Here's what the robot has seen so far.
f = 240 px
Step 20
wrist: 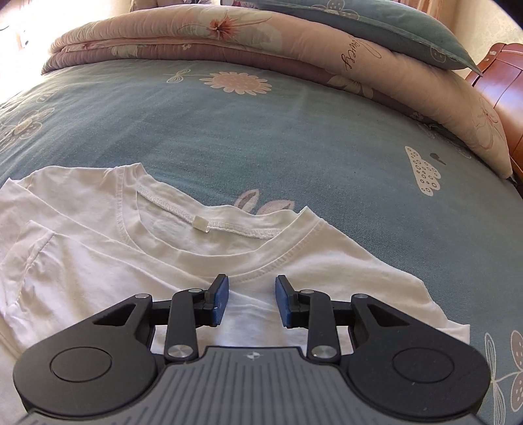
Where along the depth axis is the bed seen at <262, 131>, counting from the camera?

30.9cm.

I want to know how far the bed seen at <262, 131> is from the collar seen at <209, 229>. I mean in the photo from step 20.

17.9cm.

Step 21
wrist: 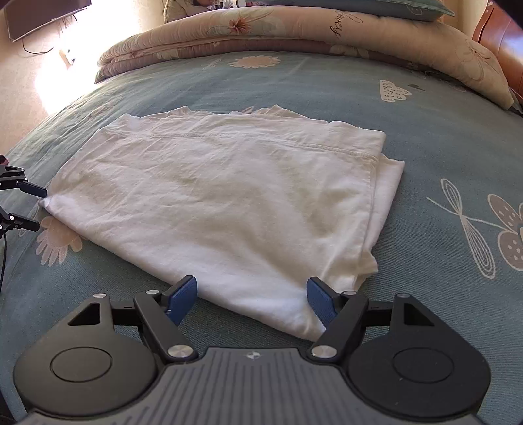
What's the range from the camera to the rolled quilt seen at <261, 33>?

61.0cm.

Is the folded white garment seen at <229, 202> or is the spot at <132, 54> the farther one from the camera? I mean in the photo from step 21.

The spot at <132, 54>.

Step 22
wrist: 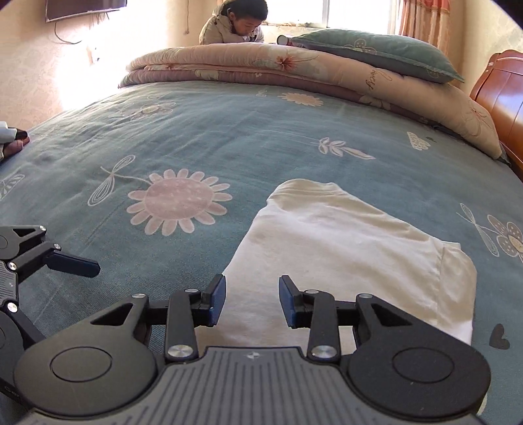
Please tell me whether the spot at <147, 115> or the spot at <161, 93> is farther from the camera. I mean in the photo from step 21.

The spot at <161, 93>.

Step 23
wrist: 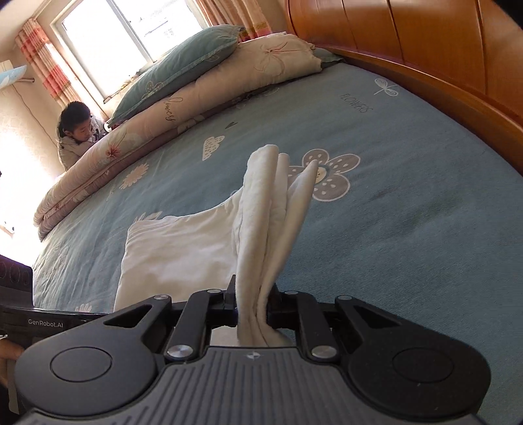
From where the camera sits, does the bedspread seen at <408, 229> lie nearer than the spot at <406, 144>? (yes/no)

Yes.

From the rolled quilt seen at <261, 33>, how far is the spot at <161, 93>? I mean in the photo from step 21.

41.0cm.

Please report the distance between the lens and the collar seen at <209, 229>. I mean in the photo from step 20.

19.2cm.

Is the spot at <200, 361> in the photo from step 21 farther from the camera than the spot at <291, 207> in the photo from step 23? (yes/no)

No.

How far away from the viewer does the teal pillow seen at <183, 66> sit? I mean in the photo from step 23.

77.4cm.

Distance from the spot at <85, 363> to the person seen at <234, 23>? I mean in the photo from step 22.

149.1cm.

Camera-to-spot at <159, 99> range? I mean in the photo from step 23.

87.4cm.

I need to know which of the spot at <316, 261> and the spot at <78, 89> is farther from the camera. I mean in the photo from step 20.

The spot at <78, 89>.

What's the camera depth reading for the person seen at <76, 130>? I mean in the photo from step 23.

110.4cm.

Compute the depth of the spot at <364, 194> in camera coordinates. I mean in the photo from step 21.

20.0cm.

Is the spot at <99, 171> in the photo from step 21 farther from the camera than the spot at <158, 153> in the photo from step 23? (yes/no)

No.

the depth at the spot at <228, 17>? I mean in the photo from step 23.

159.4cm.

